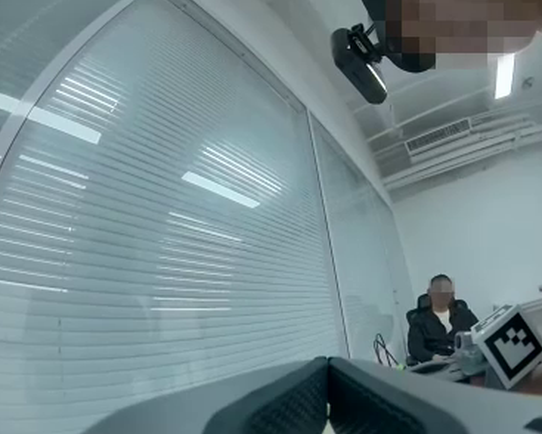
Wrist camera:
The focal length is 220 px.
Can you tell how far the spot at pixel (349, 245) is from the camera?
121.7 centimetres
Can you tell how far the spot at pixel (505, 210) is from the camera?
195.7 centimetres
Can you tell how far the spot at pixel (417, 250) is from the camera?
262.0 centimetres
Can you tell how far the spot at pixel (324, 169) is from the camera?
134.1 centimetres
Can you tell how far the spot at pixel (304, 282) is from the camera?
79.7 centimetres
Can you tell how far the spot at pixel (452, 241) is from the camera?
233.5 centimetres
